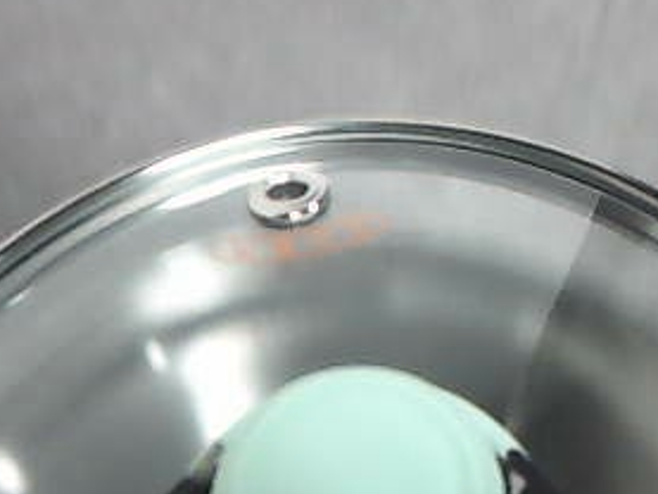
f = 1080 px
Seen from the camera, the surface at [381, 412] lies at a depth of 4.4 inches.
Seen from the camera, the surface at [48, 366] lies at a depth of 6.9 inches.
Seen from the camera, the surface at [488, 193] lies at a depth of 7.0 inches.
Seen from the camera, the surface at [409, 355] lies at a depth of 7.1 inches.
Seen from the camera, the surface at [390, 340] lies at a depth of 7.1 inches.
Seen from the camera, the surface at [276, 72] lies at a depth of 16.0 inches.
